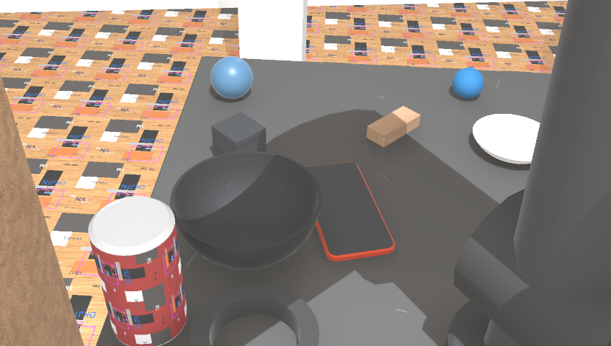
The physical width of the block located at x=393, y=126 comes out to 1.3 inches.
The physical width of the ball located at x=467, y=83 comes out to 1.6 inches.
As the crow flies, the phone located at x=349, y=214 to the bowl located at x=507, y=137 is 10.4 inches.
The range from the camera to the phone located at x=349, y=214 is 26.5 inches.
